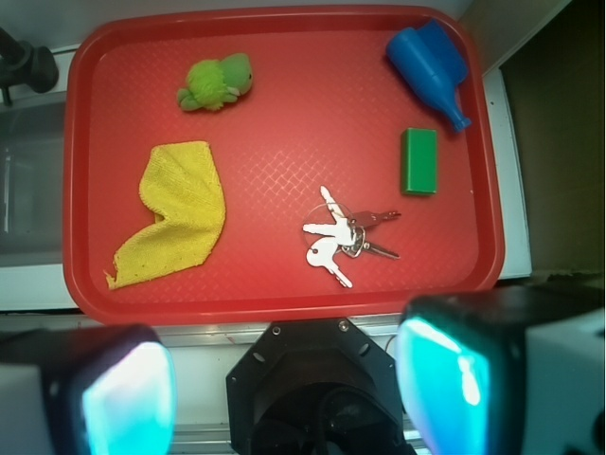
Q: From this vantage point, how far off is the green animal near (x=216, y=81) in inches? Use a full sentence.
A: By my estimate, the green animal near (x=216, y=81) is 11.0 inches from the camera.
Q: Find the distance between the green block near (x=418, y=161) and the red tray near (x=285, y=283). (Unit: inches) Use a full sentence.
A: A string stretched from the green block near (x=418, y=161) to the red tray near (x=285, y=283) would measure 6.7 inches.
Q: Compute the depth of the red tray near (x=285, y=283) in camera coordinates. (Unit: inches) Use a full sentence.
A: The estimated depth of the red tray near (x=285, y=283) from the camera is 11.4 inches.
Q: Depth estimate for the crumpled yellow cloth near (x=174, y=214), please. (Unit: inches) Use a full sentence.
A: From the viewpoint of this photo, the crumpled yellow cloth near (x=174, y=214) is 10.6 inches away.
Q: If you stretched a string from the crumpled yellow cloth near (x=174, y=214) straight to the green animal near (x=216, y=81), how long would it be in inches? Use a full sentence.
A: The direct distance between the crumpled yellow cloth near (x=174, y=214) and the green animal near (x=216, y=81) works out to 4.9 inches.
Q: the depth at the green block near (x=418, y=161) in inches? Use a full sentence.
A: The camera's distance to the green block near (x=418, y=161) comes out to 11.5 inches.
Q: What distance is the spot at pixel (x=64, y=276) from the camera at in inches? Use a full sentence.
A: In this image, the depth of the spot at pixel (x=64, y=276) is roughly 10.7 inches.
